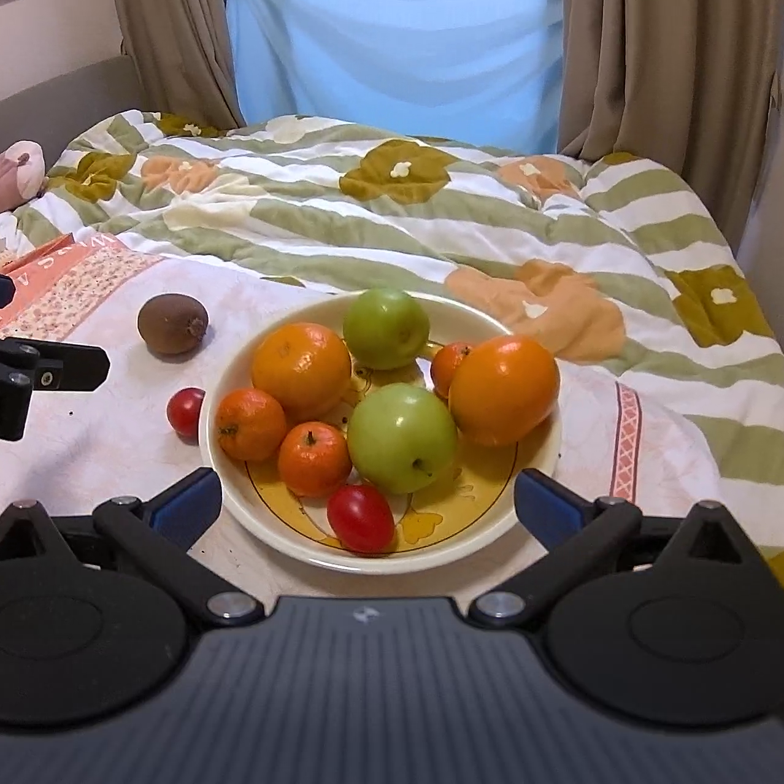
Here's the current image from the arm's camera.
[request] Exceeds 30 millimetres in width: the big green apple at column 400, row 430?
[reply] yes
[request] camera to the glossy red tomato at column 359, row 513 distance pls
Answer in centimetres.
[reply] Roughly 20.6 centimetres.
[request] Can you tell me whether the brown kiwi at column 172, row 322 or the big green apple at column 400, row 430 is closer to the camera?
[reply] The closer one is the big green apple.
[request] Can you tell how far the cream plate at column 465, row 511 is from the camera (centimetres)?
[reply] Around 22.8 centimetres.
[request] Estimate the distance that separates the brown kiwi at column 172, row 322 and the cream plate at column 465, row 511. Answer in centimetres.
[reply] Close to 24.0 centimetres.
